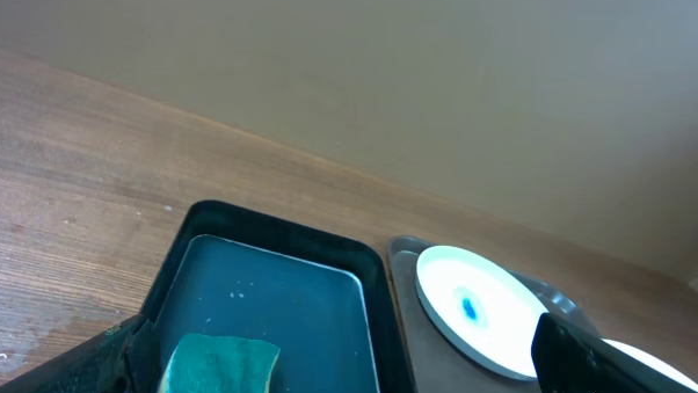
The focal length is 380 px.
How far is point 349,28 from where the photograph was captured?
0.53 metres

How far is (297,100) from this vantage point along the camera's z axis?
1.890 feet

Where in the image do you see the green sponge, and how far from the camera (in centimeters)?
(217, 371), 22.5 centimeters

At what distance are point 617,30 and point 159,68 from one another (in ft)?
2.25

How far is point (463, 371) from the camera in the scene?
1.149ft

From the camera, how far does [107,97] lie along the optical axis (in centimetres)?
50.1

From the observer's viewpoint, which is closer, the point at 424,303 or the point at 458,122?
the point at 424,303

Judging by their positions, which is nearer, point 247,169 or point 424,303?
point 424,303

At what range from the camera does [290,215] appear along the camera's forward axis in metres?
0.45

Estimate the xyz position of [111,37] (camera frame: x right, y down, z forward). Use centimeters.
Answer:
(-31.7, -21.2, 49.9)

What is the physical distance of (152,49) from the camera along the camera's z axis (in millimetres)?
513

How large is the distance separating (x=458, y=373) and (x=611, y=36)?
0.56 meters

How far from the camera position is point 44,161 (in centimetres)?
35.3

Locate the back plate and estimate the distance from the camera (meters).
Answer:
(471, 307), 0.439 meters

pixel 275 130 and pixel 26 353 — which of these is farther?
pixel 275 130

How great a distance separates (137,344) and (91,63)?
0.57m

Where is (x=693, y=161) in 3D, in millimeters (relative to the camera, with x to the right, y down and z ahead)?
(674, -68, 733)

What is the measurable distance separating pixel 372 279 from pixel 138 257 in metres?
0.21

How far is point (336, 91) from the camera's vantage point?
1.889 ft
